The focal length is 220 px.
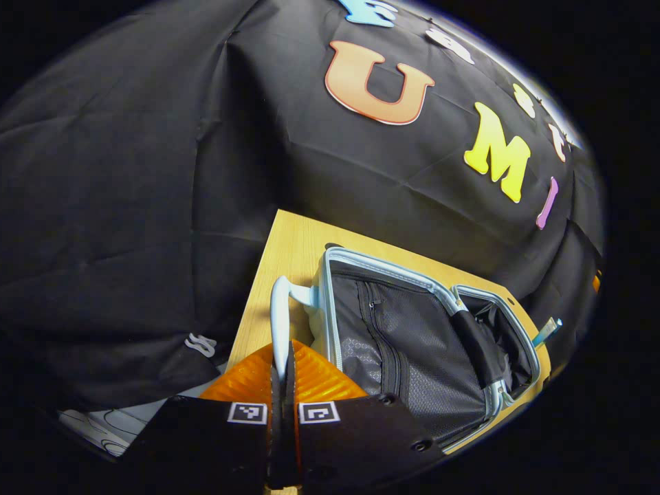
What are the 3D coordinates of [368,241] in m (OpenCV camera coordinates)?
(0.100, -0.017, 0.565)

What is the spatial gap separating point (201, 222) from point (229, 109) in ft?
1.09

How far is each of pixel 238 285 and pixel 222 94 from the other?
63.2 cm

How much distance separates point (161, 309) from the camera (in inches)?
17.90

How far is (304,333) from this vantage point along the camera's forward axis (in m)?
0.22

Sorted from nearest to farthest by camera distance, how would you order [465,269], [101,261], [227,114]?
1. [101,261]
2. [227,114]
3. [465,269]

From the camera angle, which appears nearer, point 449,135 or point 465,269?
point 449,135

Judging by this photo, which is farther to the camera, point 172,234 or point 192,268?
point 192,268

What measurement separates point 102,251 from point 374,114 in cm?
71.0

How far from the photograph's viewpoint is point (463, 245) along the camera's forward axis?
2.166ft

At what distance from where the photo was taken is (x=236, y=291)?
65.6 cm

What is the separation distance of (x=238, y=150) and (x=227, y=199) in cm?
14.6

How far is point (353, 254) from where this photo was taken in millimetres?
287

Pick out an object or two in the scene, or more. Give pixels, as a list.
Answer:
- suitcase lid (391,330)

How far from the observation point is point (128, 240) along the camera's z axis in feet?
1.03

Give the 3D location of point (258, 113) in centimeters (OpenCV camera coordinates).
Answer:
(-14.7, -35.9, 40.3)

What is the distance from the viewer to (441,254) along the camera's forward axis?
0.67m

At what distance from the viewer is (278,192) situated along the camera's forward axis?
525mm
